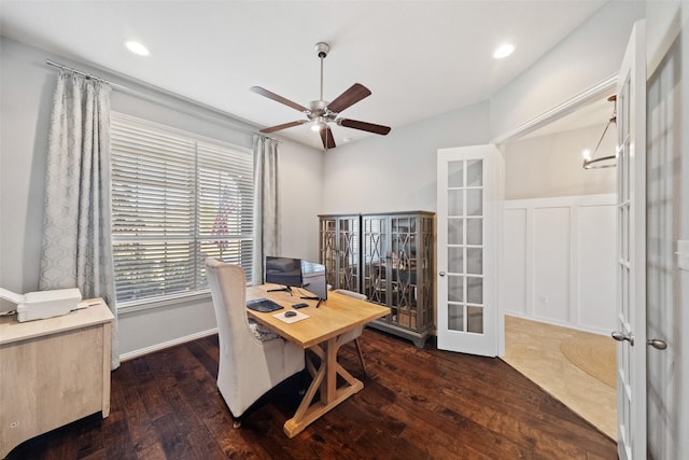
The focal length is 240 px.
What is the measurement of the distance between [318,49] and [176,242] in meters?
2.54

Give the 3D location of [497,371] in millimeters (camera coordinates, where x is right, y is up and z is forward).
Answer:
(1485, -1365, 2365)

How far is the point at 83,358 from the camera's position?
1.67 m

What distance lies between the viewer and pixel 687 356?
886 mm

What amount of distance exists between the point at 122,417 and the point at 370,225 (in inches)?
113

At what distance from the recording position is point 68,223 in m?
2.08

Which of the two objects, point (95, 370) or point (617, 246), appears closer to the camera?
point (617, 246)

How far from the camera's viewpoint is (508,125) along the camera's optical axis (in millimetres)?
2436

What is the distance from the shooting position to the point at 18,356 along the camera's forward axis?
148 centimetres

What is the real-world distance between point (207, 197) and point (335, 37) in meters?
2.34

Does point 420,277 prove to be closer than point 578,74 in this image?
No

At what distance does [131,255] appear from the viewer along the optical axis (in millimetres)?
2561

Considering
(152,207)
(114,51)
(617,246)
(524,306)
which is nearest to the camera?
(617,246)

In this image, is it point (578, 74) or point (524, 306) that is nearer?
point (578, 74)

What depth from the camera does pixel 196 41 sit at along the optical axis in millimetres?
1931

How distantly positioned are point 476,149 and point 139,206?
3676 millimetres

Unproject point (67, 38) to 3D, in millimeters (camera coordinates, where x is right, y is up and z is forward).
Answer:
(-2185, 1510, 1926)

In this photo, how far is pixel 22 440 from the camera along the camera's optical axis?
1482 mm

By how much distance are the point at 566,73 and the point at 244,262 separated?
3846 millimetres

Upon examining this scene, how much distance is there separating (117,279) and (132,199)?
825 millimetres

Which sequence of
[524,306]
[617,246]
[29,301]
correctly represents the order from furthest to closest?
[524,306] > [29,301] > [617,246]

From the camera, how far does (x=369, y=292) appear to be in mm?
3328

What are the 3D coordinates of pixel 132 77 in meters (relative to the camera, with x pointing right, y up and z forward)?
(-2.11, 1.53, 2.44)
